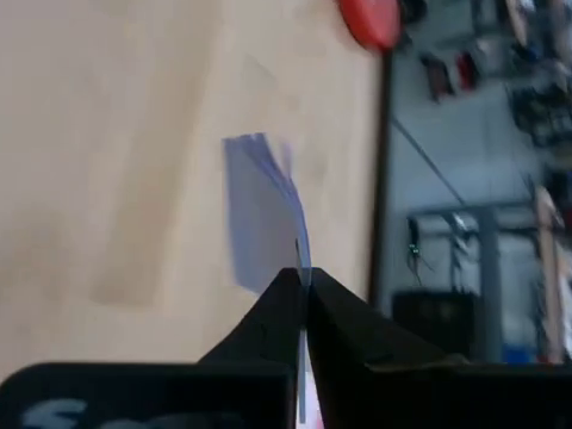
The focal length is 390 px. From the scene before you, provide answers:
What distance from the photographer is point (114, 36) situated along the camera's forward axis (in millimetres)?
258

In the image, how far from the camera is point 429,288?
2.51m

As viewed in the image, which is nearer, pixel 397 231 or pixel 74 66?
pixel 74 66

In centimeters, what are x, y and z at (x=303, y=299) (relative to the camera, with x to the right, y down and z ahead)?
(0.4, 1.9, 8.6)

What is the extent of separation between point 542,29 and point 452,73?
2.238ft

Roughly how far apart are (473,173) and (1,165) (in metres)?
4.06

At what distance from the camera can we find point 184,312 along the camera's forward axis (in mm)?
283

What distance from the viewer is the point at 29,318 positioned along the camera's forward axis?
0.20m

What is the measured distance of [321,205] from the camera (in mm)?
443

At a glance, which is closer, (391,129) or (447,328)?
(391,129)

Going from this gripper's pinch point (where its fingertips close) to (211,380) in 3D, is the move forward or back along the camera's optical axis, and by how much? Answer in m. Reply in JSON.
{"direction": "back", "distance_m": 0.075}

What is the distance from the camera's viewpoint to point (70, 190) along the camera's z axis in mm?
226

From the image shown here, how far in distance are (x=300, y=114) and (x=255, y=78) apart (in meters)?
0.07

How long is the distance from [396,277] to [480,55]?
2121 millimetres

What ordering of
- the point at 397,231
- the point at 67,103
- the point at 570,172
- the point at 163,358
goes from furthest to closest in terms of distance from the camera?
1. the point at 570,172
2. the point at 397,231
3. the point at 163,358
4. the point at 67,103

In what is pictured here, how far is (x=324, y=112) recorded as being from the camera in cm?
46.4

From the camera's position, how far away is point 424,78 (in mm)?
3435

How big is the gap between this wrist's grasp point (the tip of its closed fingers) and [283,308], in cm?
3.2

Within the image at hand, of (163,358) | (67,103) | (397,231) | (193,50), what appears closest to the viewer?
(67,103)

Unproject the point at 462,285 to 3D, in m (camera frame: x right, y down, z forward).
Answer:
(1.218, 0.491, 2.735)

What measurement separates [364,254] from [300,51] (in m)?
0.26

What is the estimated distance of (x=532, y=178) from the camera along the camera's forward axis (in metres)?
3.60

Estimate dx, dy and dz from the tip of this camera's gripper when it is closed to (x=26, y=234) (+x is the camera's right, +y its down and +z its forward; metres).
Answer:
(-0.148, -0.008, 0.095)

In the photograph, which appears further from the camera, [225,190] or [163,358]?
[225,190]

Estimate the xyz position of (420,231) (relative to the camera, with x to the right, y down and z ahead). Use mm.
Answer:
(1020, 133, 3019)

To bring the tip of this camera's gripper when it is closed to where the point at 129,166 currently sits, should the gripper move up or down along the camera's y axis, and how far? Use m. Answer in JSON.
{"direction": "up", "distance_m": 0.052}

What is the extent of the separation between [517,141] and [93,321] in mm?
4129
